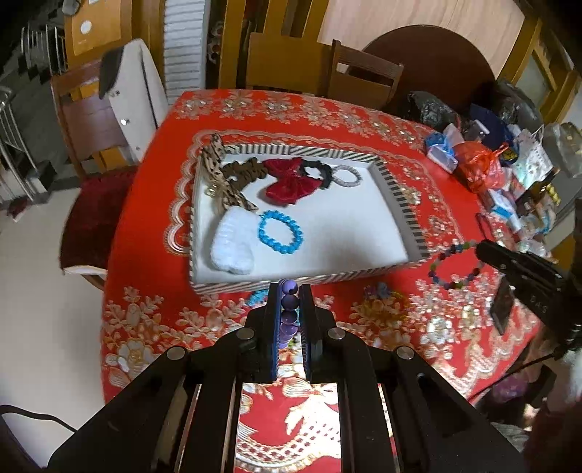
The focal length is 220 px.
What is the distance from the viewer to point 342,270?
28.9 centimetres

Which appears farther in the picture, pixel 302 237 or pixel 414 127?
pixel 414 127

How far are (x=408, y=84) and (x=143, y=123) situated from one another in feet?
4.111

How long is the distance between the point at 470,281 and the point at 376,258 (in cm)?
24.5

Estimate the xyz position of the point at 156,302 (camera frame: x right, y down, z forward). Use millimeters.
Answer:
(-153, 75, 220)

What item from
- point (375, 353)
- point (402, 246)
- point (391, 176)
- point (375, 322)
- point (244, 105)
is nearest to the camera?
point (375, 353)

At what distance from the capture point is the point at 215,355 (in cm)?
6.3

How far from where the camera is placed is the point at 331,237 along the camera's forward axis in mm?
313

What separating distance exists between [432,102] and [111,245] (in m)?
1.385

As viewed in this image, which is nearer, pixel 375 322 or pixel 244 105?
pixel 375 322

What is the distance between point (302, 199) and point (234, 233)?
0.454 feet

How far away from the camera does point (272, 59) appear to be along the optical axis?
0.753 meters

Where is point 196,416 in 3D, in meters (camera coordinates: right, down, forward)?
(-0.022, 0.043, 0.038)

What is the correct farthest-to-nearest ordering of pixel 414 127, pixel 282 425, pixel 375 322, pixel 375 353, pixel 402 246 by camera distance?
pixel 414 127 → pixel 402 246 → pixel 375 322 → pixel 282 425 → pixel 375 353

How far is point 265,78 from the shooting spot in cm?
82.6

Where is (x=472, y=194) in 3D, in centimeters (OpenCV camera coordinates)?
(58.2, -13.8, 52.0)

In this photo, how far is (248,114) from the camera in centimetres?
45.3

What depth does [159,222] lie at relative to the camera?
0.898 feet

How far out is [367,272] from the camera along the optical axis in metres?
0.266

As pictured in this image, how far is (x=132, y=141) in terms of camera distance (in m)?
0.633

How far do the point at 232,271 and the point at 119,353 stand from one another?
17.4cm

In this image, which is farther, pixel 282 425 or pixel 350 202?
pixel 350 202

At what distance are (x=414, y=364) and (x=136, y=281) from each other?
0.934 ft
